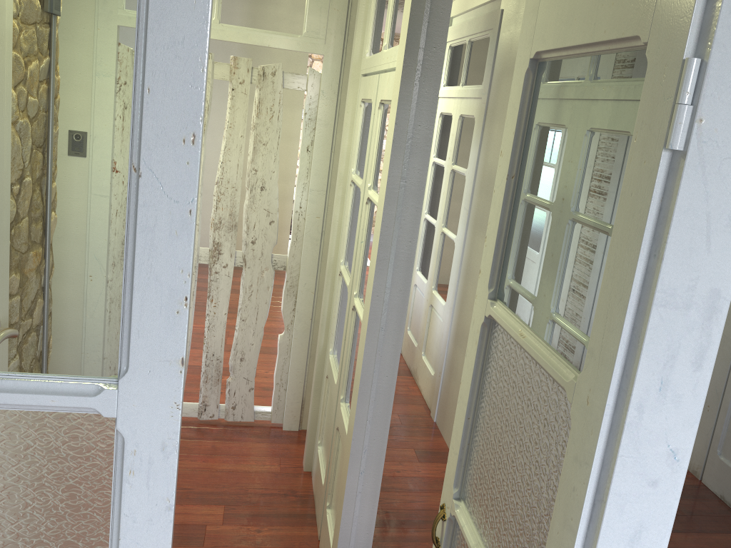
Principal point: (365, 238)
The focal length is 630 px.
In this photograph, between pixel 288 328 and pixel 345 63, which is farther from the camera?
pixel 288 328

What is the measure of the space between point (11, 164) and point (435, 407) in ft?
12.4

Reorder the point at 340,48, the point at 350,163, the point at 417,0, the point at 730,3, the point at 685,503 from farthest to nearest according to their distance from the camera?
the point at 685,503
the point at 340,48
the point at 350,163
the point at 417,0
the point at 730,3

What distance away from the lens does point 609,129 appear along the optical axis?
0.87 m

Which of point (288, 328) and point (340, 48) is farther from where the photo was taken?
point (288, 328)

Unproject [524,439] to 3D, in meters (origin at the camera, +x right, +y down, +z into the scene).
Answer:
(0.26, 0.33, 1.04)

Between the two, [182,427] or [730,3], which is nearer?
[730,3]

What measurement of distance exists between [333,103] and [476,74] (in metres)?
4.09

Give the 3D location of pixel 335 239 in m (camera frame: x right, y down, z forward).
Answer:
(-0.15, 0.00, 3.14)

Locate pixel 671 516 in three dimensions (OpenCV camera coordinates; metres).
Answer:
(0.40, 0.36, 0.83)

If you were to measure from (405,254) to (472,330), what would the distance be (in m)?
0.68

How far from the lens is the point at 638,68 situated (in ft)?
2.67

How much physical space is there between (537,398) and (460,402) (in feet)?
1.06

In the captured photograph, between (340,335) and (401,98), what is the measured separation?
1.69 m

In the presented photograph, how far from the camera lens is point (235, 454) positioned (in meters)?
3.47

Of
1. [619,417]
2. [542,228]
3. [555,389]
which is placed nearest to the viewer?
[619,417]

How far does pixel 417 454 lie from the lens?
3703 millimetres

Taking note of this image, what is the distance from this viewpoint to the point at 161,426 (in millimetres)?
693

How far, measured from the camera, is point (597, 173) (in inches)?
35.0

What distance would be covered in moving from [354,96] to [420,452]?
6.92 ft

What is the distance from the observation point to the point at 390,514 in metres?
3.13

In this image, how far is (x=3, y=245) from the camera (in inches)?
25.3

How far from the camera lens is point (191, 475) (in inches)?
127
